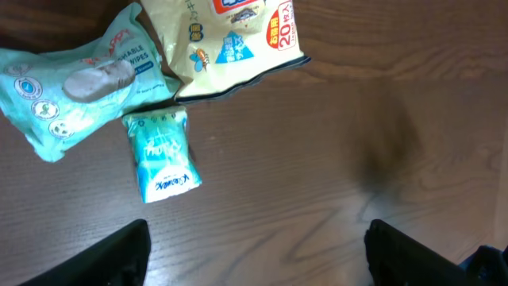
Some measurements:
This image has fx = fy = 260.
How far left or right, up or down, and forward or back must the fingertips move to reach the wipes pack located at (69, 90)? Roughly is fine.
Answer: Left by 12 centimetres, then up by 3 centimetres, then forward by 9 centimetres.
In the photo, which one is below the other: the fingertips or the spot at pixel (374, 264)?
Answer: The spot at pixel (374, 264).
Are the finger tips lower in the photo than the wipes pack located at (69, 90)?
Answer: Yes.
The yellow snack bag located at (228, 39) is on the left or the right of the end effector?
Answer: Left.
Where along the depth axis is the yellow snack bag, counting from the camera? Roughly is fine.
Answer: Roughly 20 centimetres.
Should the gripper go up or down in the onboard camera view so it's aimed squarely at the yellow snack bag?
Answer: Up.
